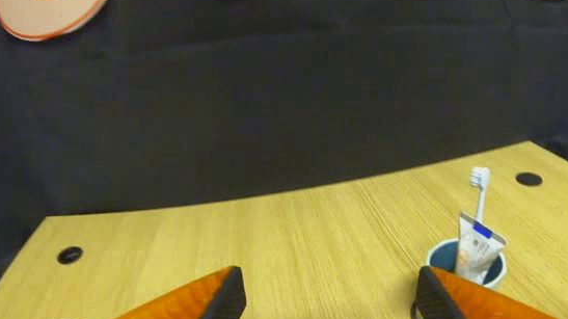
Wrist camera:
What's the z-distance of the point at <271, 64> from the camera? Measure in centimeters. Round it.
48 cm or so.
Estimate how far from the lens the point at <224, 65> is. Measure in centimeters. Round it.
The point at <224, 65> sits about 47 cm away.
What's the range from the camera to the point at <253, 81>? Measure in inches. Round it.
I'd say 19 in.
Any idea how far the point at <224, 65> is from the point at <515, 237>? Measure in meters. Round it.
The distance is about 0.54 m.
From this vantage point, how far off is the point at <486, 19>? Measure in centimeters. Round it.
The depth is 47 cm.
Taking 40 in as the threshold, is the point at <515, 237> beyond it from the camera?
No
